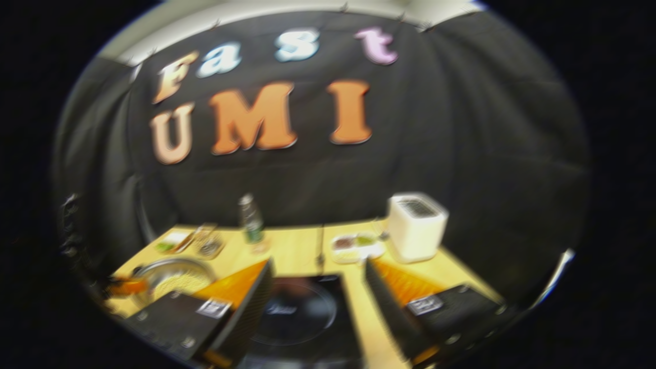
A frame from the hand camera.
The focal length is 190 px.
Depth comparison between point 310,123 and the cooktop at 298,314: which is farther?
point 310,123

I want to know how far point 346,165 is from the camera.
79.0 cm

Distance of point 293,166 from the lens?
76.7 cm

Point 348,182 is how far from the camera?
81.0 cm

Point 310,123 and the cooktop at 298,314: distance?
74.0 cm

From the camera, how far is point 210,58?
55.3 cm

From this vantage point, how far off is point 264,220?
81.3 cm

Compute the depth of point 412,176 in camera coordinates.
82.9 cm

